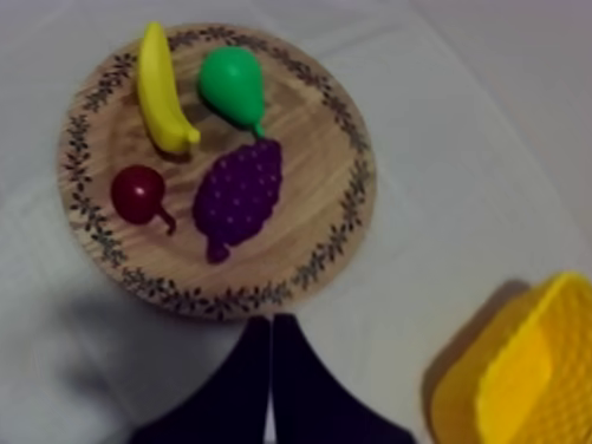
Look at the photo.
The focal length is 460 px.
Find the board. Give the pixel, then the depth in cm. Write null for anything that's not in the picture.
(319, 139), 47.4 centimetres
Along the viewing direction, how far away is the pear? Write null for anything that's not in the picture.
Approximately 41.8 centimetres
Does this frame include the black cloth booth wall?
No
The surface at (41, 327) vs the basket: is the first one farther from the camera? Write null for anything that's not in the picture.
No
